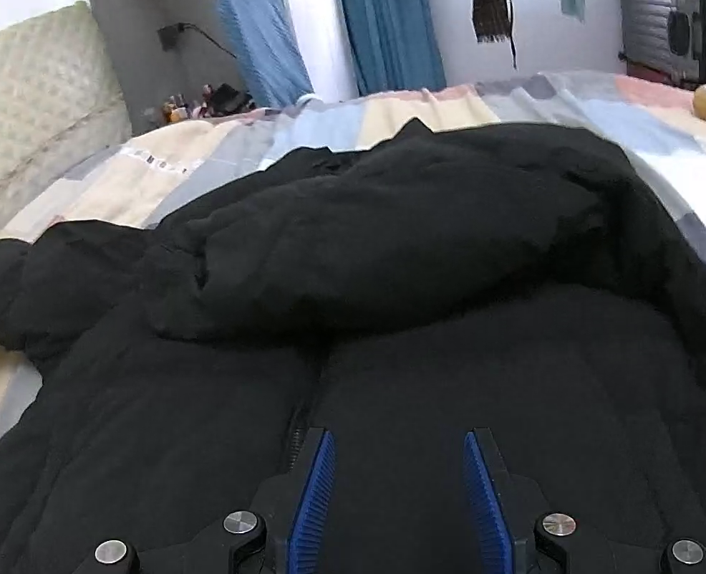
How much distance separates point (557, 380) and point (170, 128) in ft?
2.915

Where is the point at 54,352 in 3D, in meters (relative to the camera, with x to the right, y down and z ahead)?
(-0.287, 0.054, 0.346)

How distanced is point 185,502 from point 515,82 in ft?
2.828

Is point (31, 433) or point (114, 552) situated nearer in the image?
point (114, 552)

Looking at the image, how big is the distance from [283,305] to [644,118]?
2.149 feet

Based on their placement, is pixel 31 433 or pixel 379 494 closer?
pixel 379 494

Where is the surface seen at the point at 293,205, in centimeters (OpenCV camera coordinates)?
(-3.9, -5.4, 28.7)

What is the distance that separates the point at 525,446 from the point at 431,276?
0.107m

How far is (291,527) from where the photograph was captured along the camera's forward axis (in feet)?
0.254

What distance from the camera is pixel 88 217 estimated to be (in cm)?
61.7

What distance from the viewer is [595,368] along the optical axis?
0.209 m

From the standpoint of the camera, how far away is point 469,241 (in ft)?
0.784

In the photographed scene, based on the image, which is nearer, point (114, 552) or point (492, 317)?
point (114, 552)

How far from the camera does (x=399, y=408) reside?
0.215 meters

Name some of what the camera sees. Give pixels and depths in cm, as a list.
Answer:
- large black padded jacket (433, 350): 24.3 cm

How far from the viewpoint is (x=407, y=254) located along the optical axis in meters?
0.244

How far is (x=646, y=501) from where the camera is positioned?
0.148 metres

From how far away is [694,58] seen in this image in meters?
1.180
